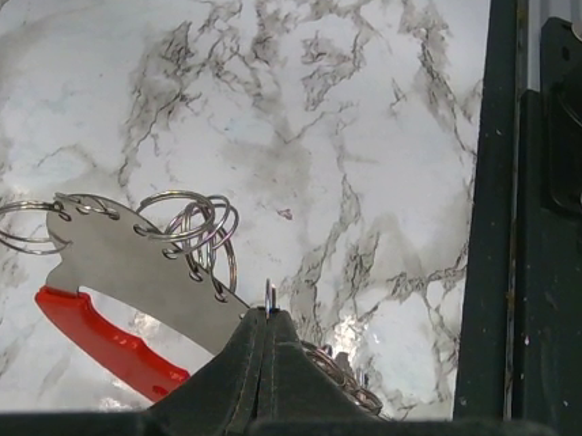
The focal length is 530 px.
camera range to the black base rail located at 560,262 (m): 0.322
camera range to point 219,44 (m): 0.352
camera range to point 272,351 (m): 0.109
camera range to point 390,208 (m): 0.314
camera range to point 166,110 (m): 0.313
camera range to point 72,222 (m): 0.159
